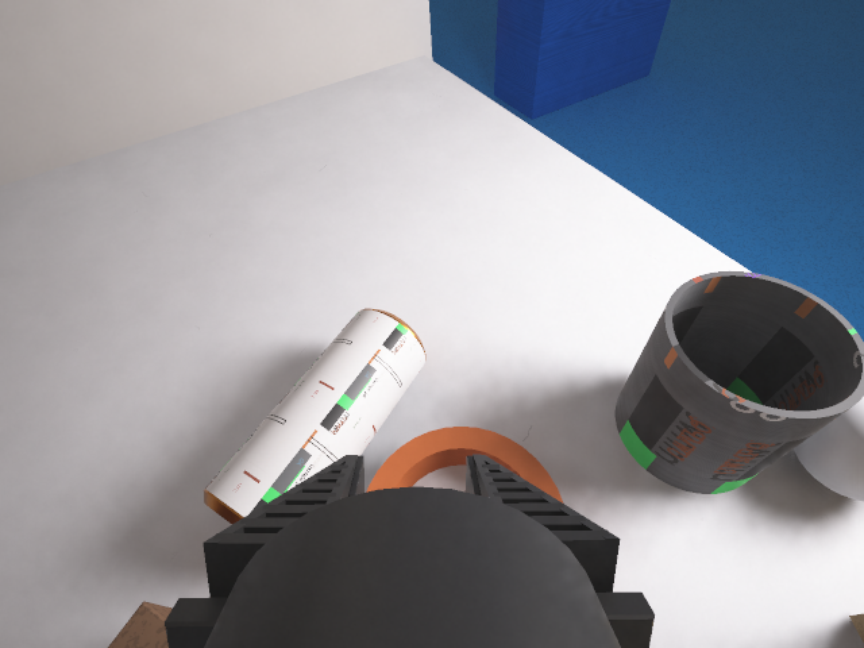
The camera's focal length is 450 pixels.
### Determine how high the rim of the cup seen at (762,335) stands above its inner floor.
3 inches

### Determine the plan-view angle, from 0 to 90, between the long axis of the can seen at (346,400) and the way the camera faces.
35 deg

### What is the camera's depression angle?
52 deg

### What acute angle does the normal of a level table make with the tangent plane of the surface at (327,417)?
63 deg

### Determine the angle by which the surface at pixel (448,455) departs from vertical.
1 deg

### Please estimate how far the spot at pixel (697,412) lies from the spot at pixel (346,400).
6 inches

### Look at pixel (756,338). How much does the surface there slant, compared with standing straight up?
0 deg

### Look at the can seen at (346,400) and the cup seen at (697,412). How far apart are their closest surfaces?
5 inches

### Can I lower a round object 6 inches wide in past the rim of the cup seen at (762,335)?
no

